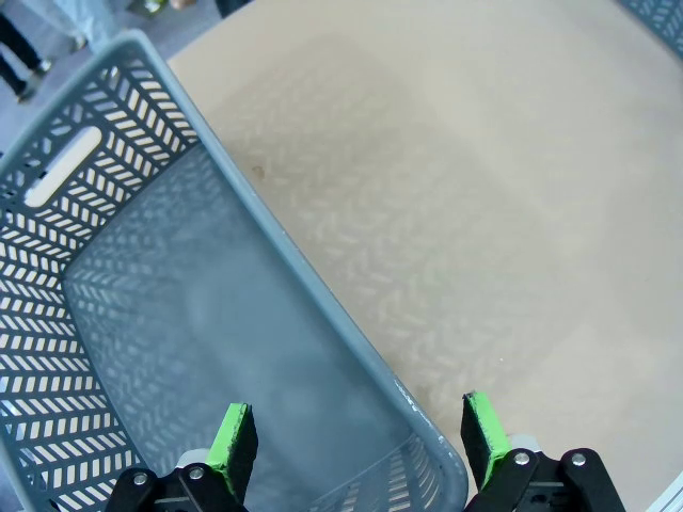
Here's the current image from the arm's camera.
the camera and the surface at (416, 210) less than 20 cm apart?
nope
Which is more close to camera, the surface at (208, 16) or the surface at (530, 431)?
surface at (530, 431)
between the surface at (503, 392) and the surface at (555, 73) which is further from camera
surface at (555, 73)
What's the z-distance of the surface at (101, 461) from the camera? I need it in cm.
22.3
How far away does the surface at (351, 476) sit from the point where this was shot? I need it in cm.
22.8
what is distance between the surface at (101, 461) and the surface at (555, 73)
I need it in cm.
47.6
